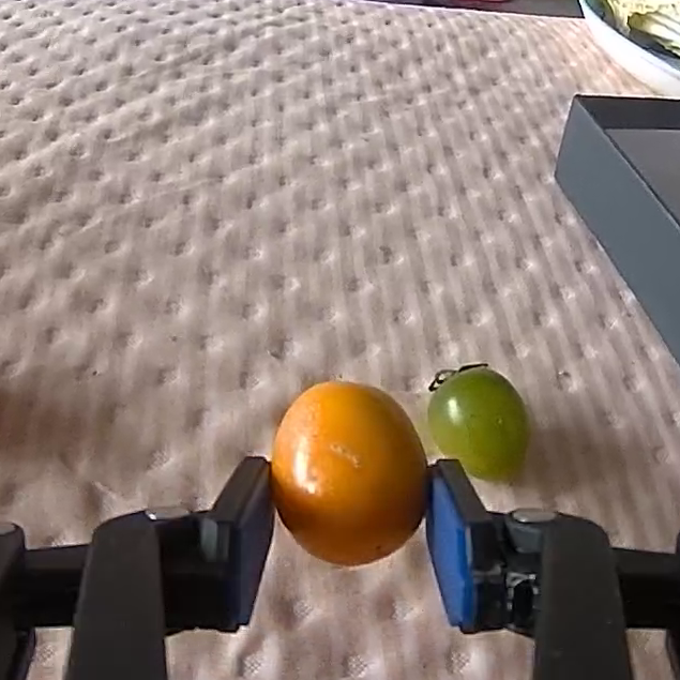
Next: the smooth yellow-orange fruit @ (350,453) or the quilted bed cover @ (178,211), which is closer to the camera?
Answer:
The smooth yellow-orange fruit.
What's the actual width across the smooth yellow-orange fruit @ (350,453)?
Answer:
2.8 centimetres.
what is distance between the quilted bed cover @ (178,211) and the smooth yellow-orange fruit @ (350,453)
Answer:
17.7 centimetres.
